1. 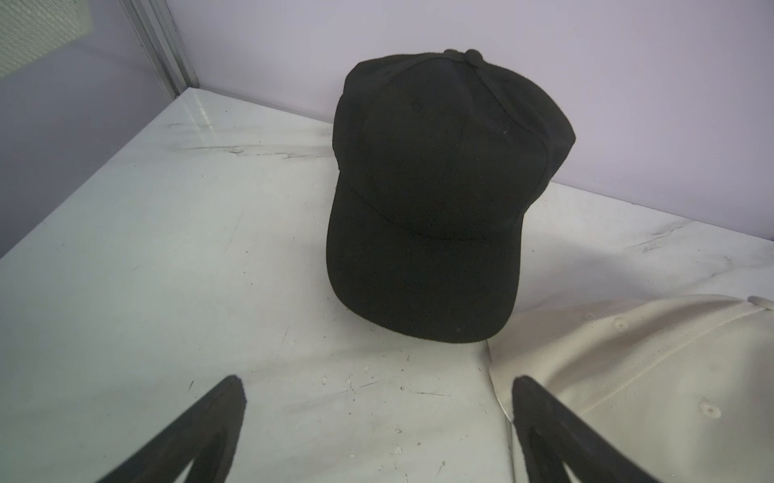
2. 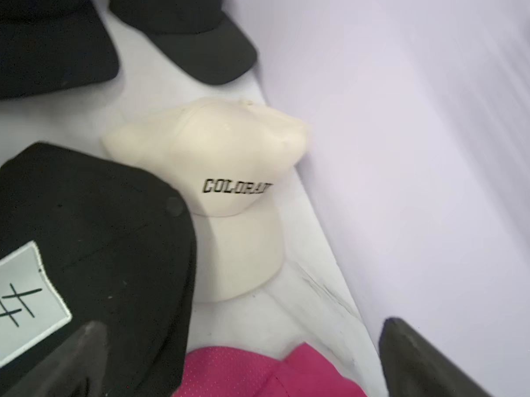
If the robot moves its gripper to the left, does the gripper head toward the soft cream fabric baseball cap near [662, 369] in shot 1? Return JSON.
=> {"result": false}
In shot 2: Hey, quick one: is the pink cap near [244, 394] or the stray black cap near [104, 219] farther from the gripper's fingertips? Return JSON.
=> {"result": "pink cap"}
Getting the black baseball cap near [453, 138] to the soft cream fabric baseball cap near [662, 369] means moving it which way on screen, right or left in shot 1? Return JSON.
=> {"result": "right"}
